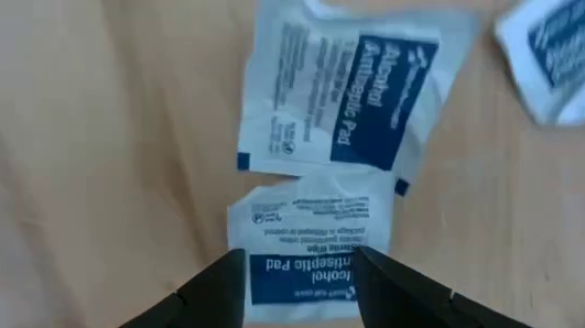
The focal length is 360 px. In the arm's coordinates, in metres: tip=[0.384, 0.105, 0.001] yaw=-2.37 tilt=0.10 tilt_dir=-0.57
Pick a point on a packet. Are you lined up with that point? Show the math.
Packet: pixel (351, 72)
Going straight down, the gripper lands at: (297, 260)
Error right in the image ≈ 0.013 m
Error up in the image ≈ 0.055 m
Image right, in the arm's axes = (cos(yaw), sin(yaw)) = (cos(-2.37), sin(-2.37)) = (-0.717, -0.697)
Image up, in the arm's axes = (-sin(yaw), cos(yaw)) = (0.697, -0.717)
Move = error right · image right + error up · image up = 0.013 · (-0.717, -0.697) + 0.055 · (0.697, -0.717) = (0.029, -0.048) m
Goal = tip + move = (0.384, 0.105) + (0.029, -0.048) = (0.413, 0.057) m
Length of the move = √(0.029² + (-0.048)²) = 0.056 m
Lined up (within 0.02 m)? 0.056 ≥ 0.02, so no
